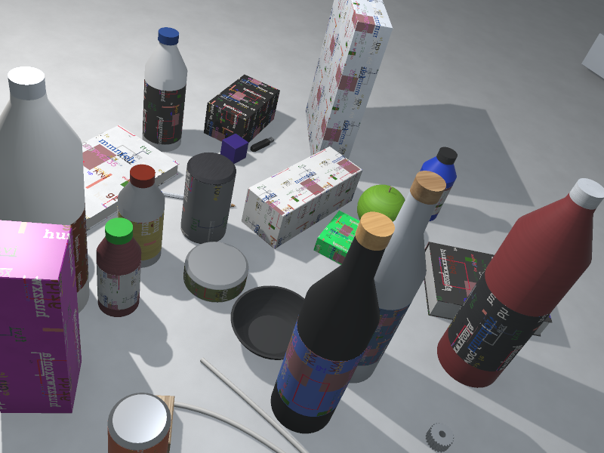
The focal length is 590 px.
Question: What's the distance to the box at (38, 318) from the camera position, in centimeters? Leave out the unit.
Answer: 51.5

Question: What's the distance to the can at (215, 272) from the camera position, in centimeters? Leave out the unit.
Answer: 77.1

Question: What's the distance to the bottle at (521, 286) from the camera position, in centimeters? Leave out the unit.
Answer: 64.6

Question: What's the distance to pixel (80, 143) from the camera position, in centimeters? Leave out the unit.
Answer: 58.9

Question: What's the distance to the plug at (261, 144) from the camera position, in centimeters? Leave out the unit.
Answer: 103.4

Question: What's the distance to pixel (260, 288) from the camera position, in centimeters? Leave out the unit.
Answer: 77.1

